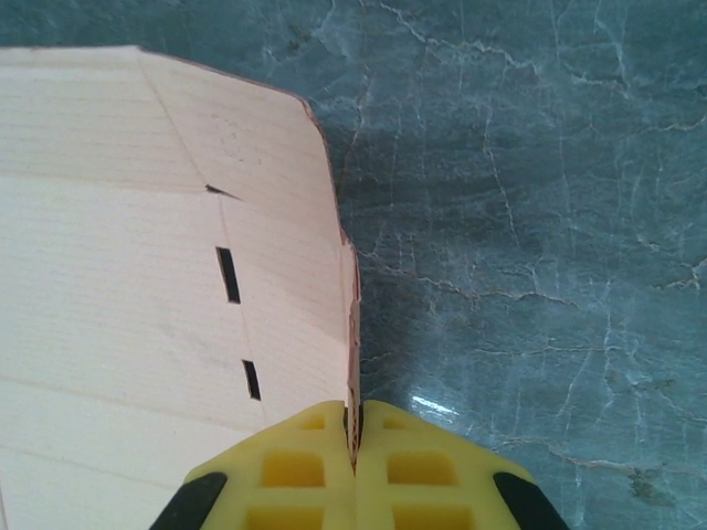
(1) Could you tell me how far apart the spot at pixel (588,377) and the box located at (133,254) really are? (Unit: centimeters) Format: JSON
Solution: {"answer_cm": 16.2}
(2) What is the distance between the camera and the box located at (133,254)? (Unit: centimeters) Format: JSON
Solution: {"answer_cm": 15.7}
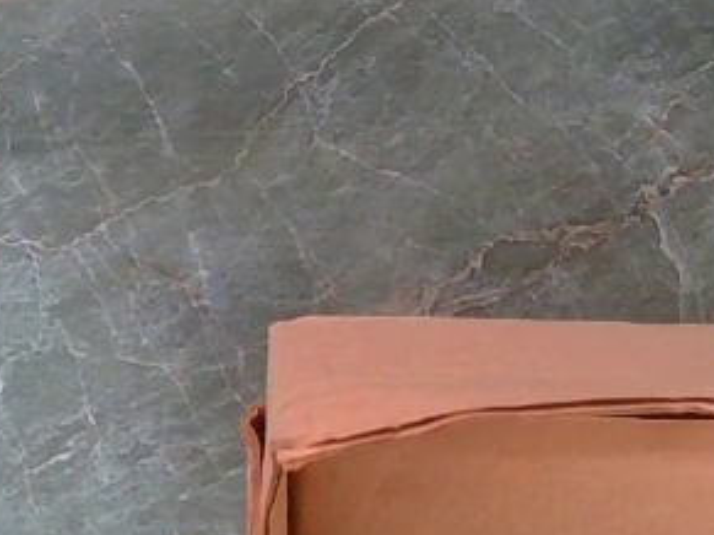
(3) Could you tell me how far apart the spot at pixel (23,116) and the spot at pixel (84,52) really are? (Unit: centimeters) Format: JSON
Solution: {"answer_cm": 1.8}
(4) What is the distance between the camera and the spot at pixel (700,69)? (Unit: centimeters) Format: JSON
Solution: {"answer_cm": 21.2}
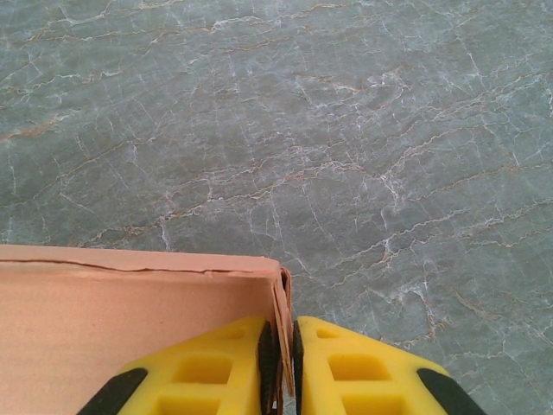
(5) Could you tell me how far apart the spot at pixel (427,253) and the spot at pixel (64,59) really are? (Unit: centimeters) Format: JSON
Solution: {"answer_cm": 29.8}
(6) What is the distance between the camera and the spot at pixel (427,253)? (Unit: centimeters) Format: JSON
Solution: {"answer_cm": 20.6}
